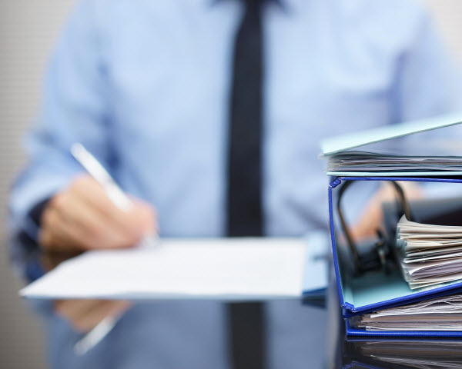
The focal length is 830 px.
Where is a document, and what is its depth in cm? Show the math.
Pixel: (182, 270)
Opposite edges: (20, 291), (323, 277)
Apparent span = √((323 − 20)² + (291 − 277)²) = 303 px
Real span ≈ 26.9 cm
Depth = focal length × real span / apparent span = 830 × 26.9 / 303 = 73.7 cm
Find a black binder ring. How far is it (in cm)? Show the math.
Pixel: (380, 244)
Opposite edges: (363, 272), (389, 181)
Apparent span = √((389 − 363)² + (272 − 181)²) = 95 px
Real span ≈ 7.3 cm
Depth = focal length × real span / apparent span = 830 × 7.3 / 95 = 63.8 cm
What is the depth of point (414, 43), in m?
1.109
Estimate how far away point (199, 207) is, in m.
1.095
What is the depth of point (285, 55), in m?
1.107
